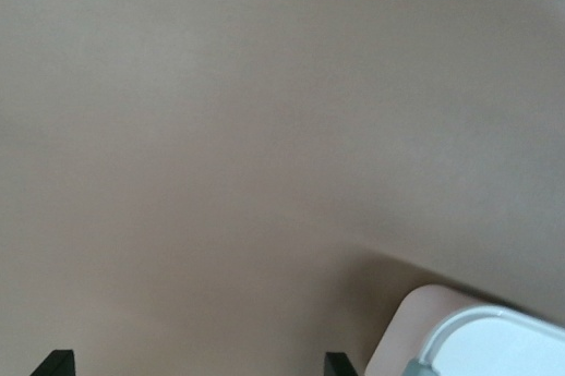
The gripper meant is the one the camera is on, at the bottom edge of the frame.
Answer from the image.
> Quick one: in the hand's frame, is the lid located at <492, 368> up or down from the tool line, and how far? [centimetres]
down 12.7 cm
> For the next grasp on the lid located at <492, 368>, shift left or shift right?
right
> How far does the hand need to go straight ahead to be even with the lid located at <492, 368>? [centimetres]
~27.4 cm
